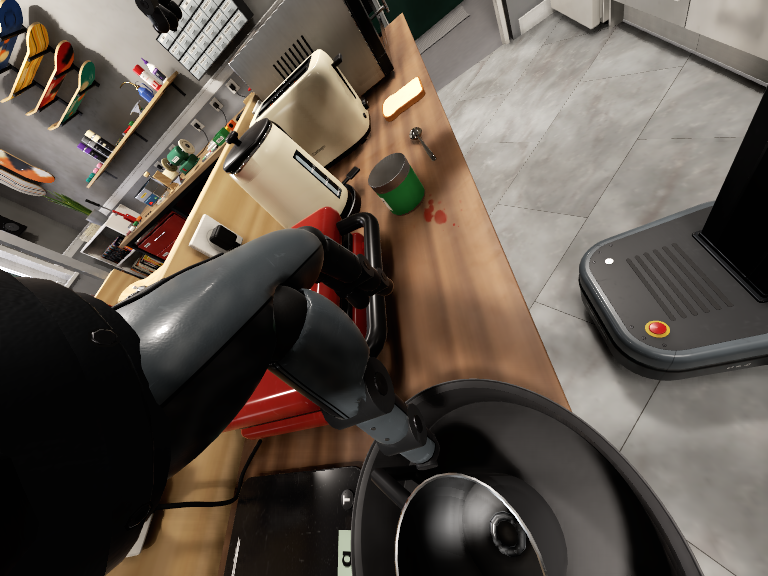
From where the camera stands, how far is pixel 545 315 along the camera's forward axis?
1126 mm

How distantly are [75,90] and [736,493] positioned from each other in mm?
4361

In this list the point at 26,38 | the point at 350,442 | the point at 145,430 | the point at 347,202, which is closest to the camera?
the point at 145,430

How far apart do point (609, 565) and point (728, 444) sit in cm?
96.4

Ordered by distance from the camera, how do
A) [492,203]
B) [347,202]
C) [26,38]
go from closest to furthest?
1. [347,202]
2. [492,203]
3. [26,38]

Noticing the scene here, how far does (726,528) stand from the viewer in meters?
0.676

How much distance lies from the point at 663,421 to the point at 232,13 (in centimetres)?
308.6

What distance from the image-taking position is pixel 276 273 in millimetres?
87

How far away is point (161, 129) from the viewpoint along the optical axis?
2553 mm

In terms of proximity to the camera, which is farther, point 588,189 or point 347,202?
point 588,189

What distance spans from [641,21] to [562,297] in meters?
1.696

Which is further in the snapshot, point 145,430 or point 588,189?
point 588,189

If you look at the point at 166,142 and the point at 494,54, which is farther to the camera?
the point at 166,142

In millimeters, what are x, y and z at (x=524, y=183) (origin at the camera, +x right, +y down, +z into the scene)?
(763, -567, 1488)

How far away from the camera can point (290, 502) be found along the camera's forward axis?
330 millimetres

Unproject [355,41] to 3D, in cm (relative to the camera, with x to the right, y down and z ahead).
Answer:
(-7.8, -67.5, 75.0)

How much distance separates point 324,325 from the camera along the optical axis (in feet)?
0.286

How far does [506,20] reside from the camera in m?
2.158

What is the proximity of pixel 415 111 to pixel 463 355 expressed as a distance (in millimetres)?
594

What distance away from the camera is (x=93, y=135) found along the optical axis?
240.9 cm

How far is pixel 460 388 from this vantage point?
232mm

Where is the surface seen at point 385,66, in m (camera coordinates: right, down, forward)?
(0.004, -0.646, 0.800)

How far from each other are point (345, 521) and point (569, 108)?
209.5cm
